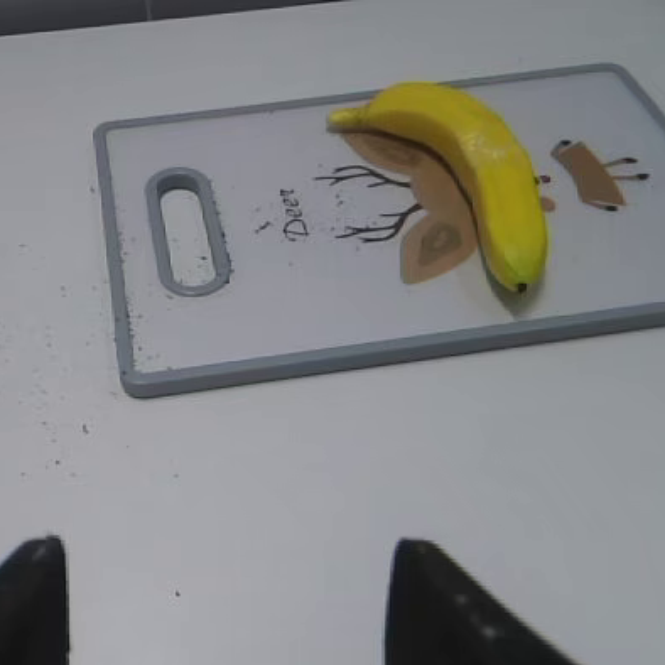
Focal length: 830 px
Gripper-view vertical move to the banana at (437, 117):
Up.
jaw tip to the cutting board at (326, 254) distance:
37.4cm.
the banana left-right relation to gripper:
Right.
